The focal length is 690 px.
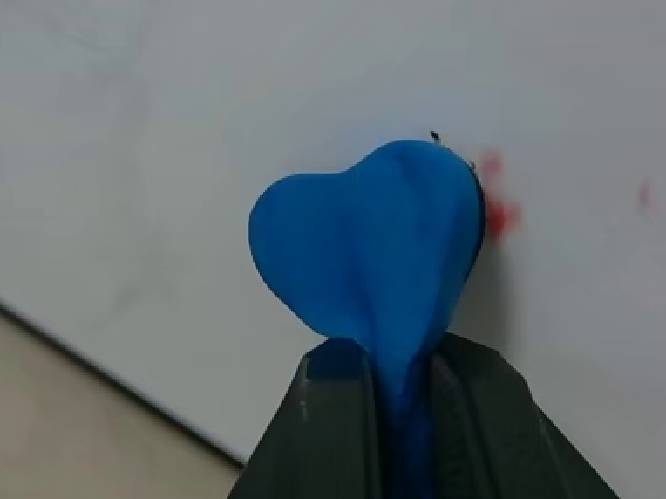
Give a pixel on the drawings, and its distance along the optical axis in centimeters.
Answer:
[506, 215], 10.7 centimeters

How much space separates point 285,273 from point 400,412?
2.8 cm

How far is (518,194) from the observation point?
105 mm

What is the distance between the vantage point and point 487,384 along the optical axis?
0.077 m

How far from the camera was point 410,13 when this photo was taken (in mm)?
102

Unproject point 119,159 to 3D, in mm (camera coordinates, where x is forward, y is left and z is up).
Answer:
(133, 41, 17)

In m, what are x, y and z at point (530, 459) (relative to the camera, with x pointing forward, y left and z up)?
(0.068, -0.020, -0.021)

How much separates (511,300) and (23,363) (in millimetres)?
128

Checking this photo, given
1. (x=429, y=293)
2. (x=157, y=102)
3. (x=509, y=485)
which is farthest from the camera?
(x=157, y=102)

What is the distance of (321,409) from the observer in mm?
73

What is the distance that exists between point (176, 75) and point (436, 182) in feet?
0.178

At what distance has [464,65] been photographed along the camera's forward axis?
0.333 ft

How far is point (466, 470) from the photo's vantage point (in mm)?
69

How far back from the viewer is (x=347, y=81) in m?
0.110

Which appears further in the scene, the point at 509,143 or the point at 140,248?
the point at 140,248

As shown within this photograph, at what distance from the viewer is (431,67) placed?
0.104m

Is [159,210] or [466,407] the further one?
[159,210]

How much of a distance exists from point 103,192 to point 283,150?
4.2 centimetres
